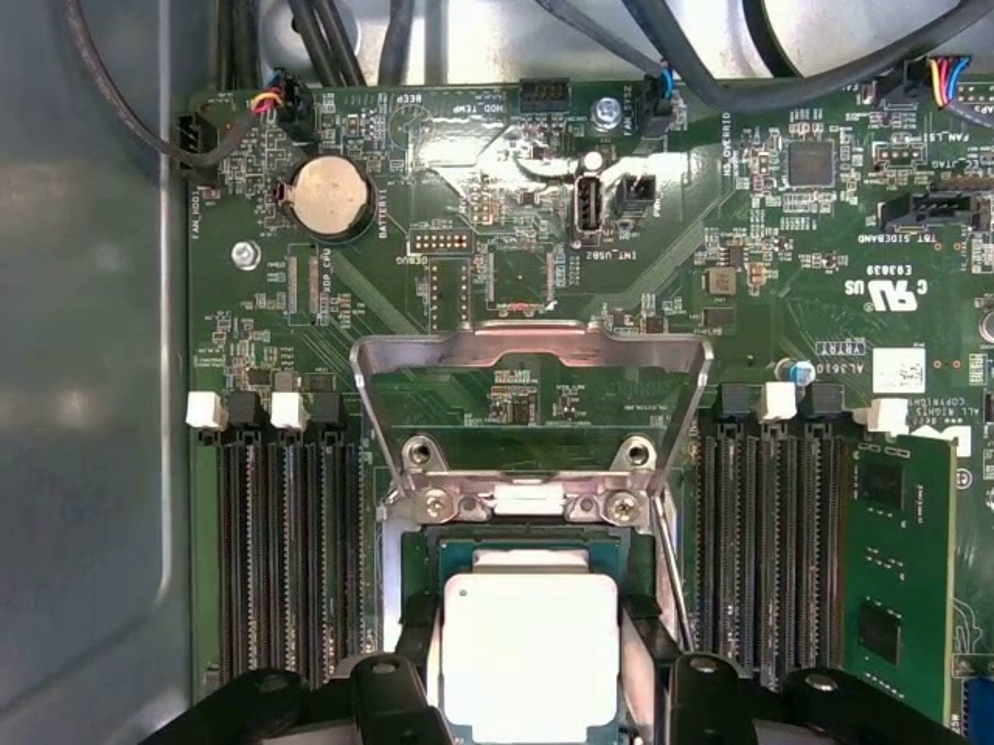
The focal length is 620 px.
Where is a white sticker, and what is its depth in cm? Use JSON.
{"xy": [898, 368], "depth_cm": 15.5}
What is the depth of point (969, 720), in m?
0.15
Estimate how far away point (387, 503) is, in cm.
15.8
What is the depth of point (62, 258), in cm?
12.3
